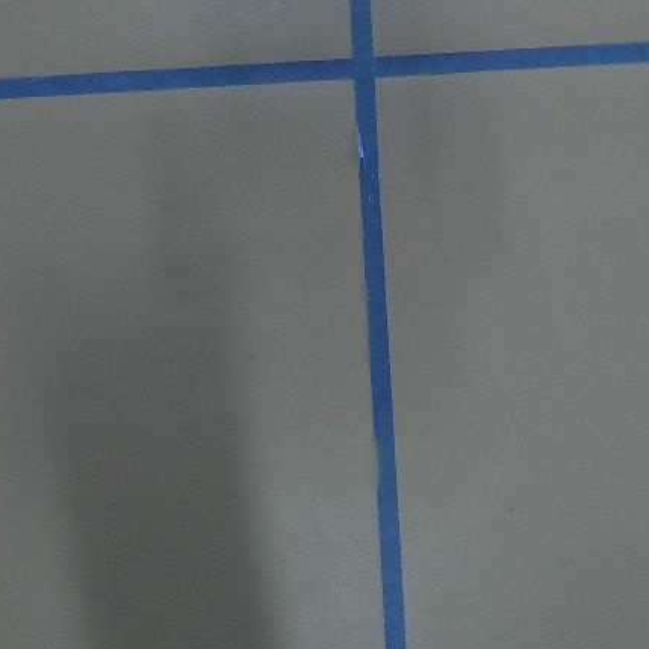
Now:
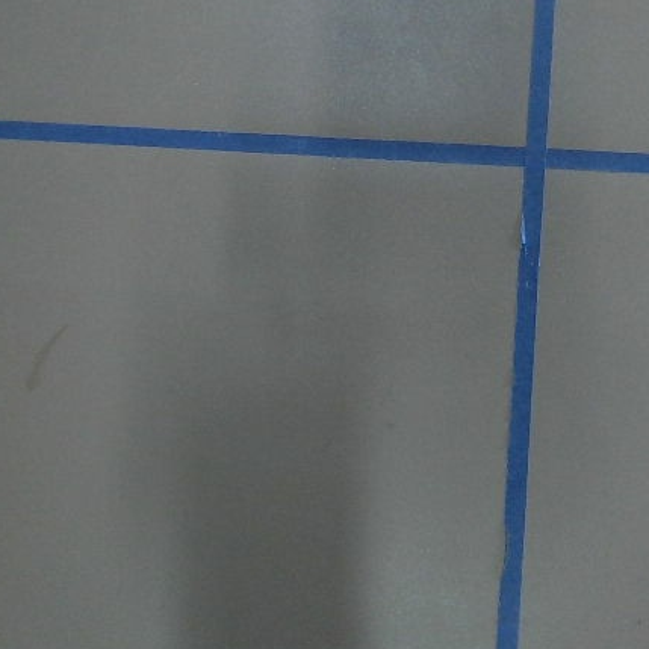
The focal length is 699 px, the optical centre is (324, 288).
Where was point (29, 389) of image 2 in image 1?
out of view
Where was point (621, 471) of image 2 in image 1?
[479, 369]
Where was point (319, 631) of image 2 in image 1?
[208, 568]
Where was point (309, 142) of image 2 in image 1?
[129, 77]
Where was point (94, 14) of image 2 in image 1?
out of view
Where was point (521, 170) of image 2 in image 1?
[350, 82]
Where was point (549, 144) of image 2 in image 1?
[376, 52]
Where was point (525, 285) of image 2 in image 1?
[368, 199]
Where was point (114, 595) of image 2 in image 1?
out of view
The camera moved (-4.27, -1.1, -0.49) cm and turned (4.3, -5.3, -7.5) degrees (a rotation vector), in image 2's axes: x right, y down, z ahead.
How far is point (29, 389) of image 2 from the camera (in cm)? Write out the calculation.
In image 1: out of view, so can't triangulate
Estimated depth ≈ 36.4 cm
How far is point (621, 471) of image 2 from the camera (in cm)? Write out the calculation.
In image 1: (479, 369)
Lens distortion: small
Corrected for the turn = (479, 369) rotated by (-4.3, 5.3, 7.5) degrees = (535, 450)
Shift in x = 535 − 621 = -86 px
Pixels from centre = 535 − 324 = 211 px
Depth = (focal length × move right − pixels from centre × move ahead) / shift = (699 × (-4.27) − 211 × (-0.49)) / (-86) = (-2984.73 − (-103.39)) / (-86) = -2881.34 / (-86) = 33.5 cm
